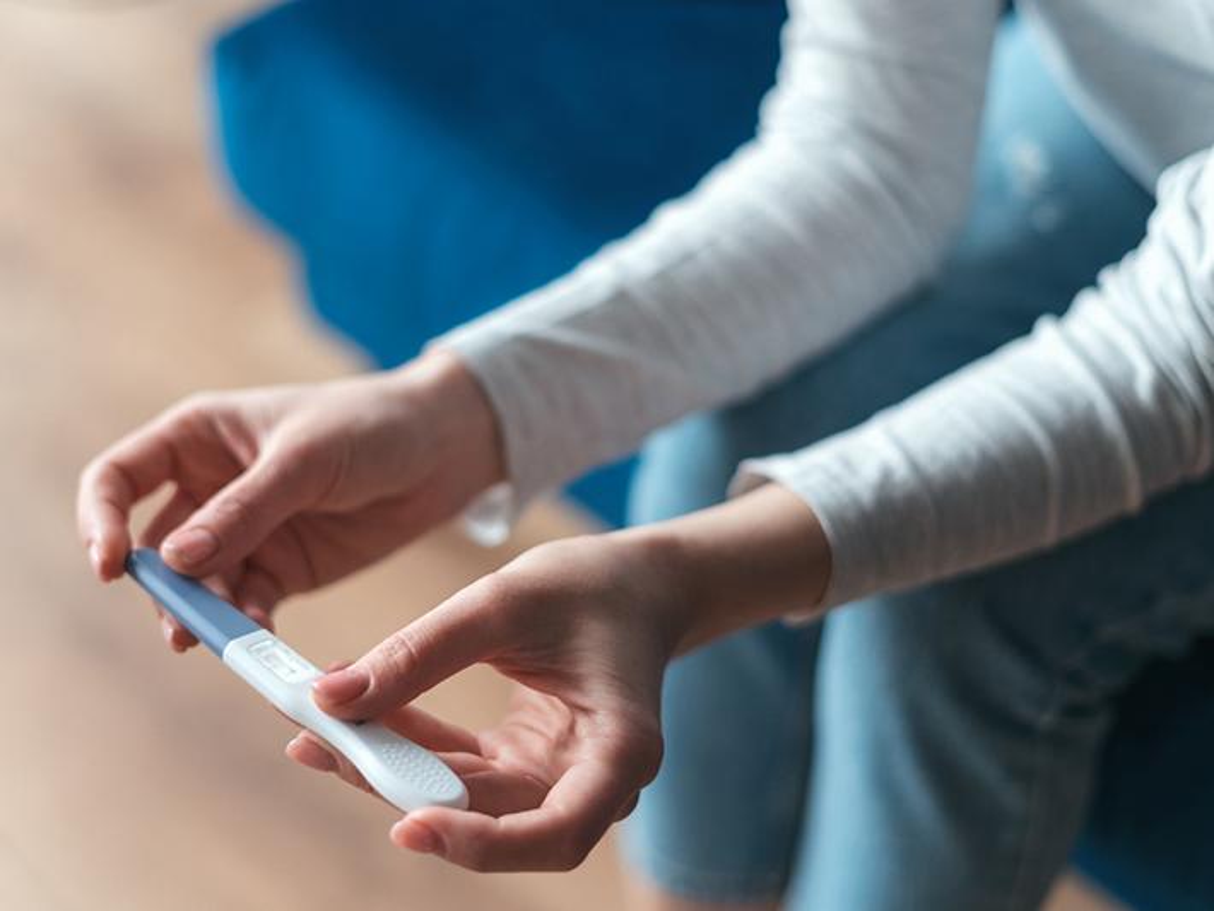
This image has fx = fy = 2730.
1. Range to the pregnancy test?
81.4 centimeters
